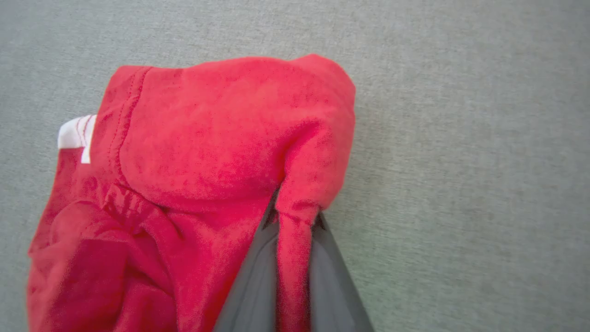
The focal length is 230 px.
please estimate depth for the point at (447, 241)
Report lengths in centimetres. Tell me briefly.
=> The range from the camera to the point at (447, 241) is 12.4 centimetres.
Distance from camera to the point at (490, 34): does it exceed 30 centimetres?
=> no
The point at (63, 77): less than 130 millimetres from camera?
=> no
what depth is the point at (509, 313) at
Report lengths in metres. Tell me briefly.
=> The point at (509, 313) appears at a camera distance of 0.113 metres.
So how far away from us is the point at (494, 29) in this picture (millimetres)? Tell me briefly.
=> The depth of the point at (494, 29) is 163 millimetres.
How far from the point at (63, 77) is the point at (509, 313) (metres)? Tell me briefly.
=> distance from the point at (509, 313) to the point at (63, 77) is roughly 0.351 metres
